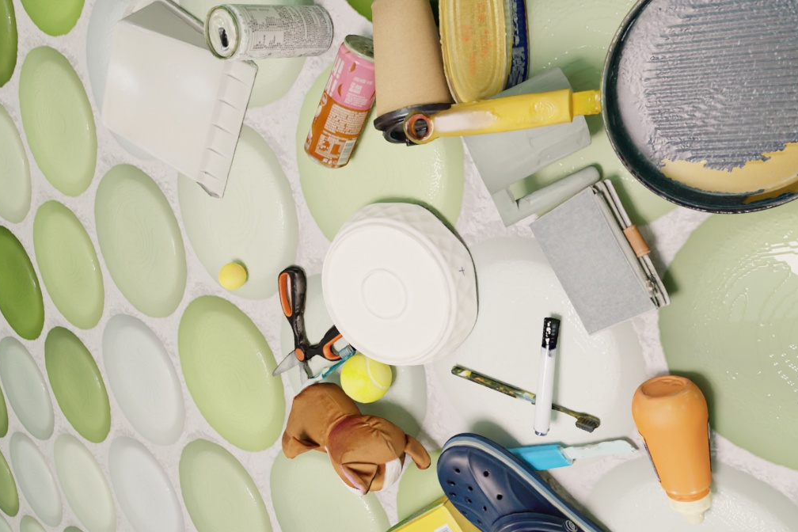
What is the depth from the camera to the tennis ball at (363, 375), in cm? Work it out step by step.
Opposite edges: (339, 378), (392, 378)
Physical size across the view ~ 6.8 cm
Size in the image = 392 - 339 = 53 px
Focal length ~ 730 px
Depth = focal length * physical size / size in the image = 730 * 6.8 / 53 = 93.7 cm
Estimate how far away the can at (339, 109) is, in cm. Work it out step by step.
Opposite edges: (369, 38), (323, 165)
Physical size across the view ~ 15.5 cm
Size in the image = sqrt((369 - 323)**2 + (165 - 38)**2) = 135 px
Depth = focal length * physical size / size in the image = 730 * 15.5 / 135 = 83.8 cm
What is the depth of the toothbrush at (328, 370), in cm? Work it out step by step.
Opposite edges: (303, 385), (354, 348)
Physical size across the view ~ 8.4 cm
Size in the image = sqrt((354 - 303)**2 + (385 - 348)**2) = 63 px
Depth = focal length * physical size / size in the image = 730 * 8.4 / 63 = 97.3 cm
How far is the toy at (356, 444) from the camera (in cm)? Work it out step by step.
Opposite edges: (293, 400), (429, 467)
Physical size across the view ~ 19.5 cm
Size in the image = sqrt((429 - 293)**2 + (467 - 400)**2) = 152 px
Depth = focal length * physical size / size in the image = 730 * 19.5 / 152 = 93.7 cm
